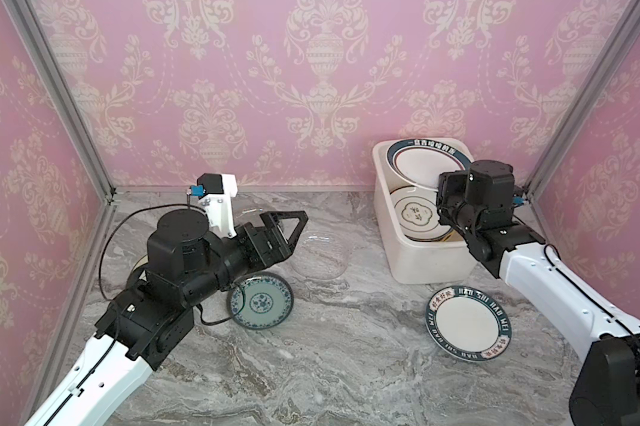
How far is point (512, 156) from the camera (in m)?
1.19
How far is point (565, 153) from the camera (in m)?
1.14
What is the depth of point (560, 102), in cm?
106.2
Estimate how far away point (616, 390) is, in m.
0.45
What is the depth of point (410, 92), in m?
1.04
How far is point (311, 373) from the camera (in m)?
0.91
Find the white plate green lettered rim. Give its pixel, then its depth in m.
(468, 322), 0.988 m
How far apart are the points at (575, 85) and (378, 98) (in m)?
0.45
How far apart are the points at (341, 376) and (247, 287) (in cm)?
29.4
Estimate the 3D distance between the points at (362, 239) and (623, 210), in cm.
56.2
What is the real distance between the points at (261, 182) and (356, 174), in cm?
26.6
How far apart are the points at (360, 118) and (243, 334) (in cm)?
58.4
